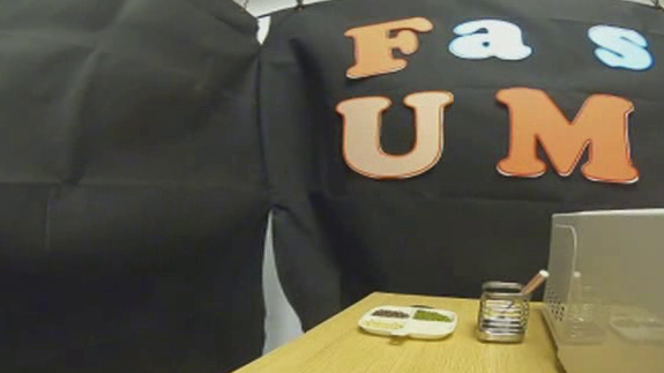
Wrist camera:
Input: Is the spot at pixel (349, 187) farther from the camera than the spot at pixel (462, 211), or is it the other way around? Reply in plain English.
Output: The spot at pixel (349, 187) is more distant.
Input: Depth reading at the spot at pixel (181, 87)? Reply in plain English.
Output: 950 millimetres from the camera.
Input: Which one is deeper in the image, the spot at pixel (300, 62) or the spot at pixel (556, 83)? Reply in plain English.
Output: The spot at pixel (300, 62) is the farther one.
